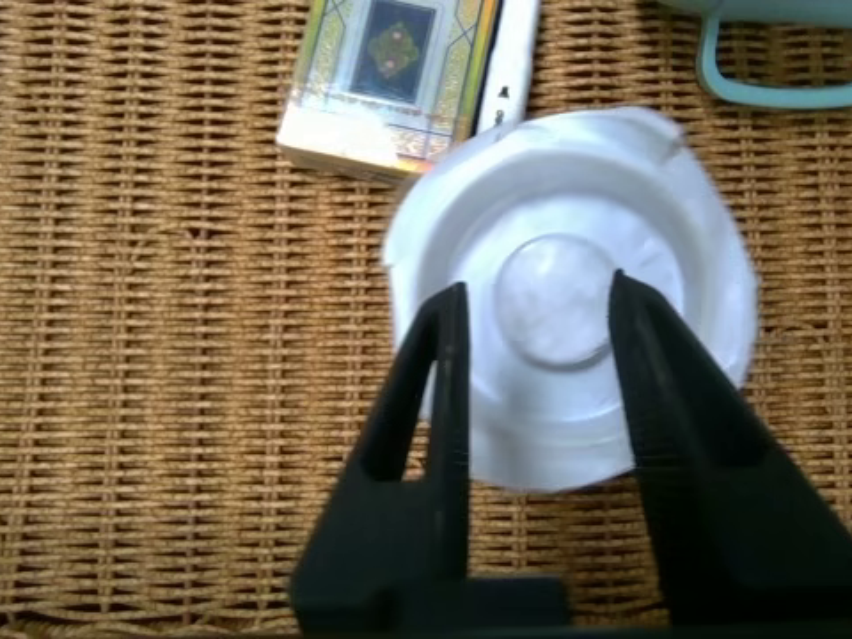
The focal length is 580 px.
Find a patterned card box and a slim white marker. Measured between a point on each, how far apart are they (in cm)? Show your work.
Patterned card box: pixel (393, 80), depth ≈ 19.3 cm
Slim white marker: pixel (512, 52), depth ≈ 19.7 cm
Difference across the image ≈ 4.2 cm
Depth difference = 19.7 - 19.3 = 0.4 cm
Straight-line distance = √(difference across the image² + depth difference²) = √(4.2² + 0.4²) = 4.2 cm
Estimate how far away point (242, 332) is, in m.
0.204
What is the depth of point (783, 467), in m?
0.079
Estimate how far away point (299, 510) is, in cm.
19.8
